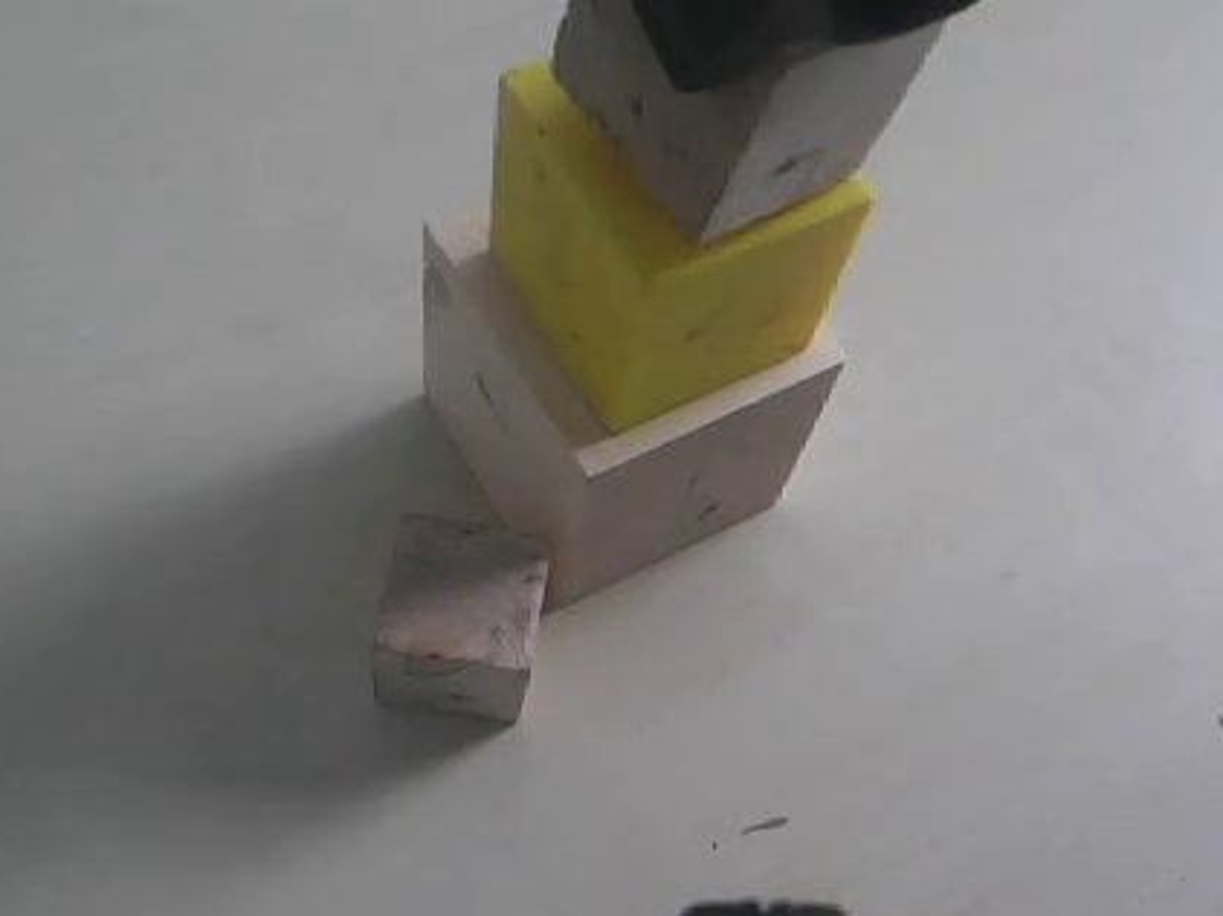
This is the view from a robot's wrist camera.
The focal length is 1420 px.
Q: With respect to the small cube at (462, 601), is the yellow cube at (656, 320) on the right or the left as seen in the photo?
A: right
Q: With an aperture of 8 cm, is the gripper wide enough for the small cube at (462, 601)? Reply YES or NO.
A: YES
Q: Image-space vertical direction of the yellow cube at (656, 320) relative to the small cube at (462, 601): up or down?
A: up
